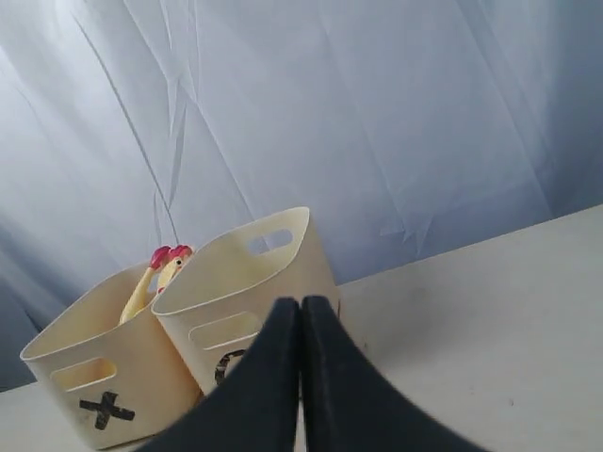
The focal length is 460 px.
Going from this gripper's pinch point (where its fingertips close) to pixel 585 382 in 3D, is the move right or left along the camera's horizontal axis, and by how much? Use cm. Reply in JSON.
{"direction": "right", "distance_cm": 23.6}

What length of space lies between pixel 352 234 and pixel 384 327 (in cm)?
27.9

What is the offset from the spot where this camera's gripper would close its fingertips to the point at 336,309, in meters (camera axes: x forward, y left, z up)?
(0.519, -0.051, -0.110)

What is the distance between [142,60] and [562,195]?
725 millimetres

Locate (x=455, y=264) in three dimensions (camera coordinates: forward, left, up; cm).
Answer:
(65.0, -21.7, -8.1)

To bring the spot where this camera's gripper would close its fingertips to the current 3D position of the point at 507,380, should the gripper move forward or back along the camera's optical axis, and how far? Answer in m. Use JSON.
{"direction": "forward", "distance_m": 0.301}

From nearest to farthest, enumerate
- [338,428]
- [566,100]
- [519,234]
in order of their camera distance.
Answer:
1. [338,428]
2. [519,234]
3. [566,100]

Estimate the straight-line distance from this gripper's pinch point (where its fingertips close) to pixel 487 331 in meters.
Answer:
0.433

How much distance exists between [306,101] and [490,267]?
0.383 metres

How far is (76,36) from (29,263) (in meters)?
0.506

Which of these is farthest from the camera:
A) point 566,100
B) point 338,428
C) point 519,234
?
point 566,100

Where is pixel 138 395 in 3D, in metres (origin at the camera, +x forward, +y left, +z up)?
(0.531, 0.183, -0.215)

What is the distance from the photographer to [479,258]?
638 mm

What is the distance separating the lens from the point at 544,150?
0.734 meters

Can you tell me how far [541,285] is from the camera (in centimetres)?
52.9

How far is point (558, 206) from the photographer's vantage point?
2.491 feet

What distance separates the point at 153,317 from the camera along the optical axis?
53.0 cm

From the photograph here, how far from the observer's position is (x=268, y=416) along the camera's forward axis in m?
0.067

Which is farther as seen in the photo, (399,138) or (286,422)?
(399,138)

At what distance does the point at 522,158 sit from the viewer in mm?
743

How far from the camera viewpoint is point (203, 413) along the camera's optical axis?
0.226 ft

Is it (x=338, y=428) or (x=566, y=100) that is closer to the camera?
(x=338, y=428)

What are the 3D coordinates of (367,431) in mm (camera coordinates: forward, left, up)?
(62, -9, -30)

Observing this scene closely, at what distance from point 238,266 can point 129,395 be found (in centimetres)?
23.6

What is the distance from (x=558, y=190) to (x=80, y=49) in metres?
0.828

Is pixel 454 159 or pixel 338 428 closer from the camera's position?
pixel 338 428

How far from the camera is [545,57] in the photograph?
0.691 meters
